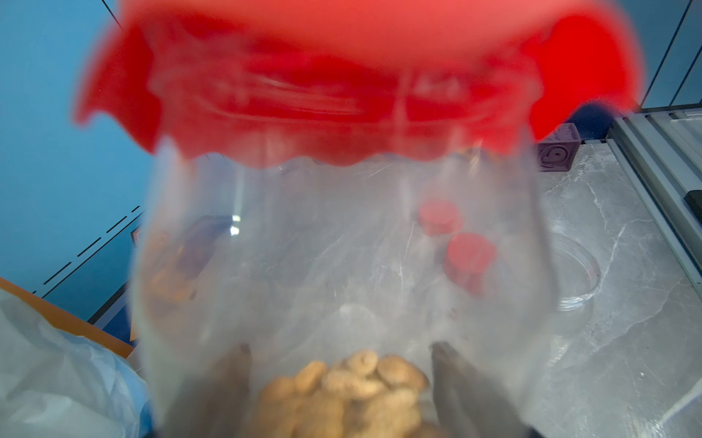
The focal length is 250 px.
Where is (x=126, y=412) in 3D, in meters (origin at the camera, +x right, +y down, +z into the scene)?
(-0.130, 0.111, 0.147)

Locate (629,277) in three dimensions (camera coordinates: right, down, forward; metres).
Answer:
(0.331, 0.067, 0.283)

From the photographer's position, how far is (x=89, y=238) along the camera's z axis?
36.8cm

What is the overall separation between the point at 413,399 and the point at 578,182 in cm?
49.5

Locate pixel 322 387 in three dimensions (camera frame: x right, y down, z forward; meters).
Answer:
(-0.005, 0.037, 0.056)

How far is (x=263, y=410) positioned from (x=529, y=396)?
0.288 metres

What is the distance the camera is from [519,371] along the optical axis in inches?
9.60

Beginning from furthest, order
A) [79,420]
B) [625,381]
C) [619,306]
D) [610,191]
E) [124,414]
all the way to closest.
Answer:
[610,191]
[619,306]
[625,381]
[124,414]
[79,420]

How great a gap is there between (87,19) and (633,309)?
77.5cm

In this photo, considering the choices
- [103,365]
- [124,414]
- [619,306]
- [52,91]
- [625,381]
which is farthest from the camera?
[52,91]

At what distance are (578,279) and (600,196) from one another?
15.8cm

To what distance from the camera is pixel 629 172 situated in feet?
1.263

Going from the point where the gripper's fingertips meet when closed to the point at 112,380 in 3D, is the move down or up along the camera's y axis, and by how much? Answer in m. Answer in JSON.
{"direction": "down", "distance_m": 0.051}

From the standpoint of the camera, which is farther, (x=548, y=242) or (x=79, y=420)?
(x=548, y=242)

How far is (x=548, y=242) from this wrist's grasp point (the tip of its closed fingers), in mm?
368

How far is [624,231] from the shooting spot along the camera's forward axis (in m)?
0.321

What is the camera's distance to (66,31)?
33.7cm

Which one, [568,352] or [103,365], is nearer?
[103,365]

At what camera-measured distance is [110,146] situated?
1.267 ft

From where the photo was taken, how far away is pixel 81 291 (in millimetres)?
362

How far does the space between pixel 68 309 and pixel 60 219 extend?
122 mm

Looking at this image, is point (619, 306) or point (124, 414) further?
point (619, 306)

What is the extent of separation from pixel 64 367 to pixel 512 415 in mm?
208

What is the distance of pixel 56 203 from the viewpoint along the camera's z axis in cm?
33.6

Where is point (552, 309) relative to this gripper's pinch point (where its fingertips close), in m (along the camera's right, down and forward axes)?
(0.236, 0.050, 0.183)

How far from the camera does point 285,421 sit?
6.8 centimetres

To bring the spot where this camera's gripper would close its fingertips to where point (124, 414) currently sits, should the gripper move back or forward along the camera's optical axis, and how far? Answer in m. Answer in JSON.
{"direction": "forward", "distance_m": 0.050}
